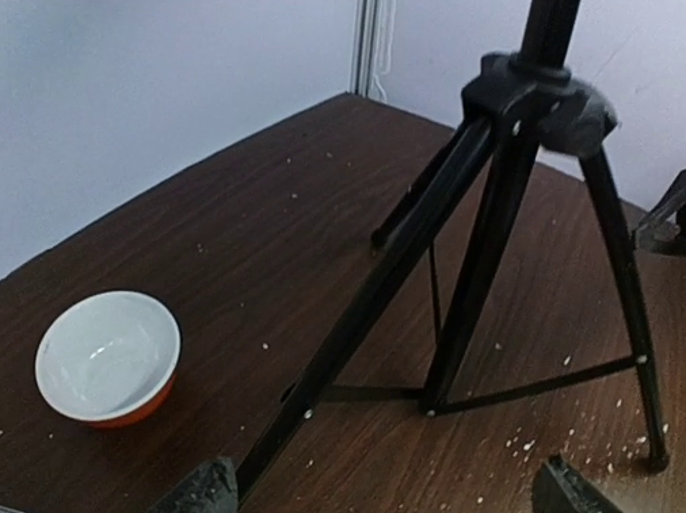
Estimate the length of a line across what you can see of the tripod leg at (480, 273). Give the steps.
Real size ≈ 1.7 cm
Opposite edges: (461, 267), (492, 277)
Size in the image = √((492 − 461)² + (277 − 267)²) = 33 px
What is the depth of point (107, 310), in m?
0.320
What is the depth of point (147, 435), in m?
0.296
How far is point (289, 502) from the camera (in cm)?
27.6
